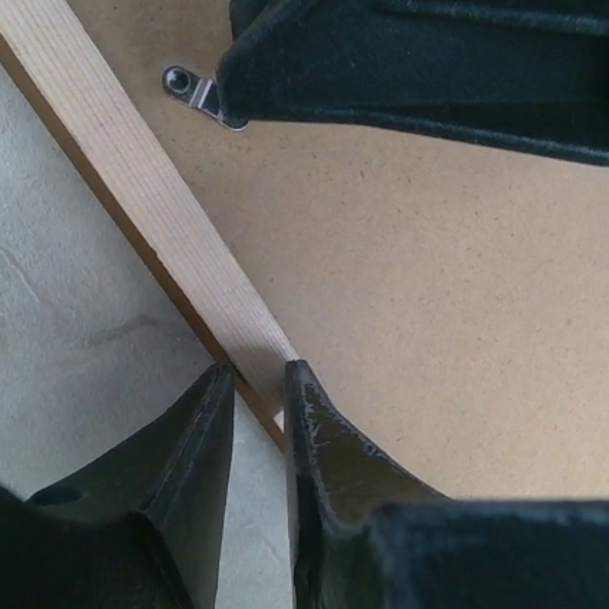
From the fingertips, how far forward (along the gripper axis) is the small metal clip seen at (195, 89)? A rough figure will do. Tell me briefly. Approx. 47 millimeters.
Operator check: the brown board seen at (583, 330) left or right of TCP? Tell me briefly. right
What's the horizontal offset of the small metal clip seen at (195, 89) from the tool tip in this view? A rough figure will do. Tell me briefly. 15 millimeters to the left, roughly.
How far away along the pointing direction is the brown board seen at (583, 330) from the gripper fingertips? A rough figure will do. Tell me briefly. Still 50 millimeters.
